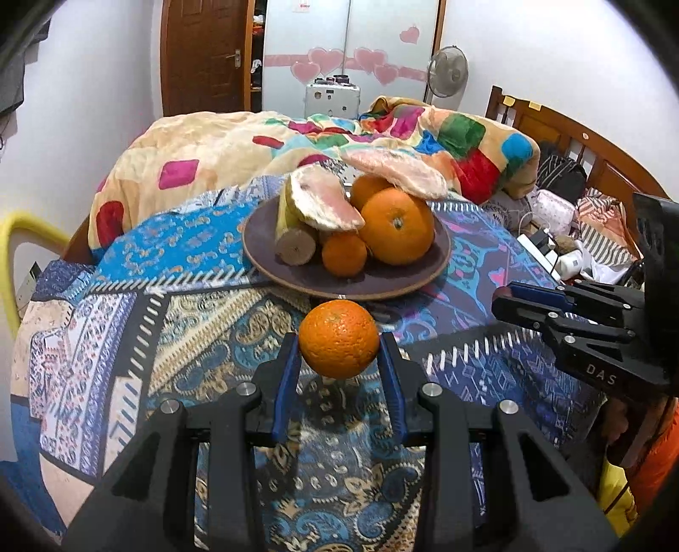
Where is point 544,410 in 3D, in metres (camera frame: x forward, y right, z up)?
(0.120, 0.141, -0.095)

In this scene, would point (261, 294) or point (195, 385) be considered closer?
point (195, 385)

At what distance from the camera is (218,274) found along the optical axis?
206 millimetres

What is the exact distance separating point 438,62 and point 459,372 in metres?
1.854

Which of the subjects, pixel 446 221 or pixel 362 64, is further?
pixel 362 64

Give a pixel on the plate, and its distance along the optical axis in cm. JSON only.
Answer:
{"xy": [263, 259], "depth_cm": 20.0}

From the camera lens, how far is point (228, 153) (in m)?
0.480

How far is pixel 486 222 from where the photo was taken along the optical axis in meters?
0.308

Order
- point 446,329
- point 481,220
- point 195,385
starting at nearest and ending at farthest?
point 195,385, point 446,329, point 481,220

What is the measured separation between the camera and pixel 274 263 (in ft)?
0.667

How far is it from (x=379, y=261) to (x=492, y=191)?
545 millimetres

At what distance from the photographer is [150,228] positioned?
0.248m

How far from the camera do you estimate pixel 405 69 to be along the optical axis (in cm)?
159.8

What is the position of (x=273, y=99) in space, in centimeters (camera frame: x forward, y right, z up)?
(159.1, -50.0, 130.8)

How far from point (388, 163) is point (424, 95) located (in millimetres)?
2227

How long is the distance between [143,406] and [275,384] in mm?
116

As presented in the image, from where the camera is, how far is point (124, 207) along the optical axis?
42.8 centimetres

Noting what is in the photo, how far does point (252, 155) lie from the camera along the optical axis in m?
0.491
